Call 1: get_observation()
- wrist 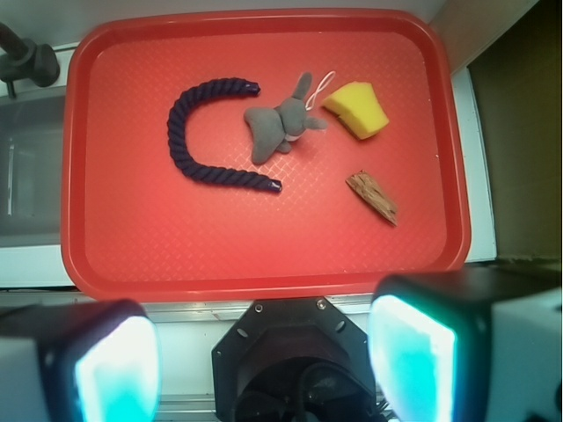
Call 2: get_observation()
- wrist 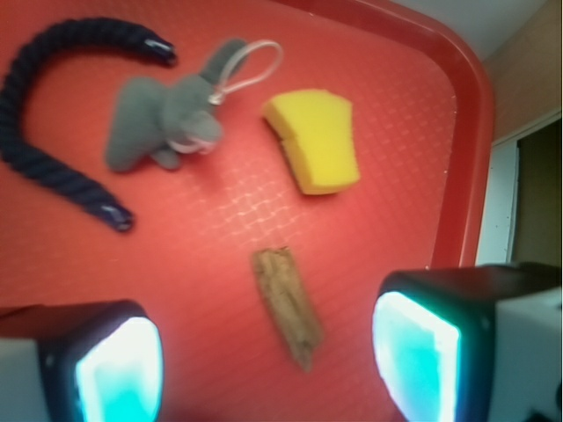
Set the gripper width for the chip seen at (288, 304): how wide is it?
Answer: 2.1 centimeters.
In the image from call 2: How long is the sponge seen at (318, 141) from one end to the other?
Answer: 5.5 centimeters.
